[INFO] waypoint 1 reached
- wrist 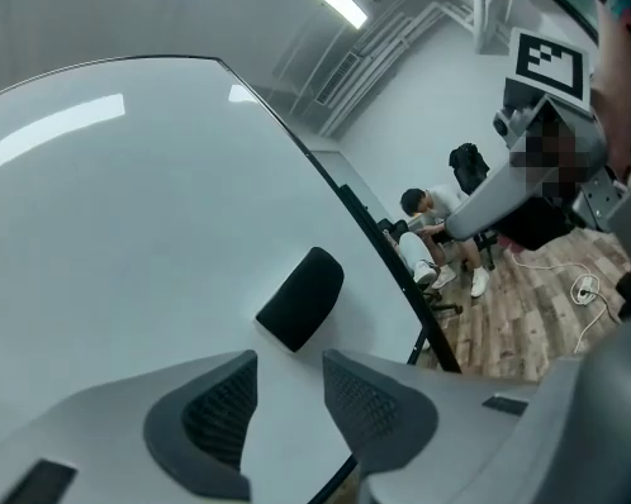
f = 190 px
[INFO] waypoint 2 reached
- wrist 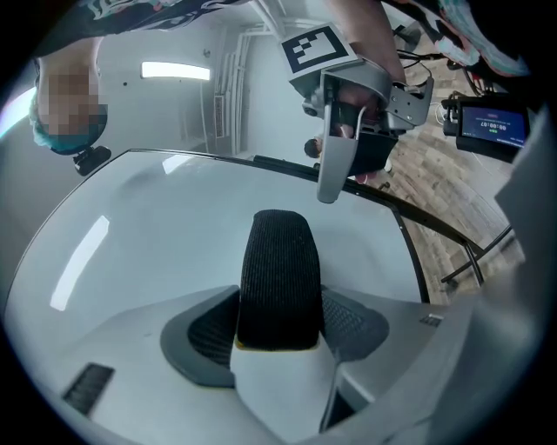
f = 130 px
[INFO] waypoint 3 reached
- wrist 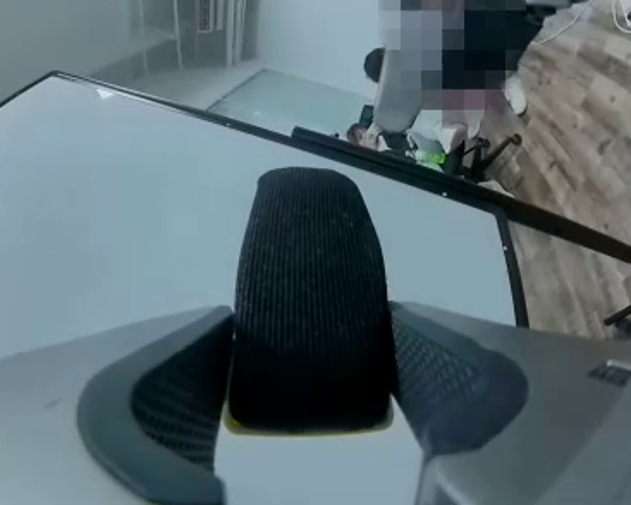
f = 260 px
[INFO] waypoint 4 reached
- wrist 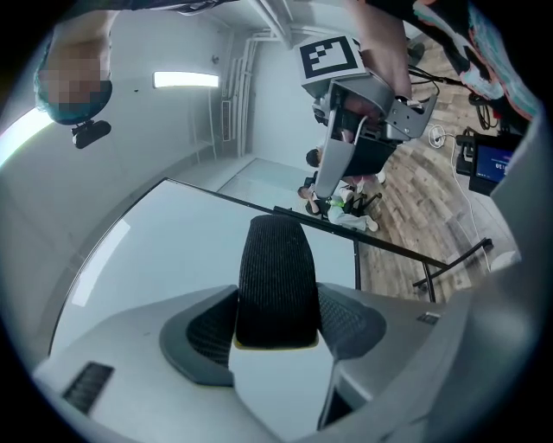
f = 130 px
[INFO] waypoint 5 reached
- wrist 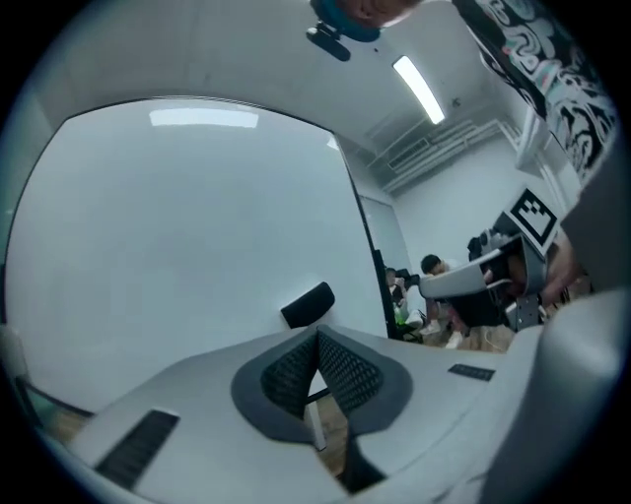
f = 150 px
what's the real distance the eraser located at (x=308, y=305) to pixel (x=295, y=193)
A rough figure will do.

about 1 foot

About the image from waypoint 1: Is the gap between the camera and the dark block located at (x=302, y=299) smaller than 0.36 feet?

no

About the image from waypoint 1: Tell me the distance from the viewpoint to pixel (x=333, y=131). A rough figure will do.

about 10 feet

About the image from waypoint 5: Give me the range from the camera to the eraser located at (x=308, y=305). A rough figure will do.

about 1 foot

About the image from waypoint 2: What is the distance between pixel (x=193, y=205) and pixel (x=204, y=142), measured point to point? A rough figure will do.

about 11 feet

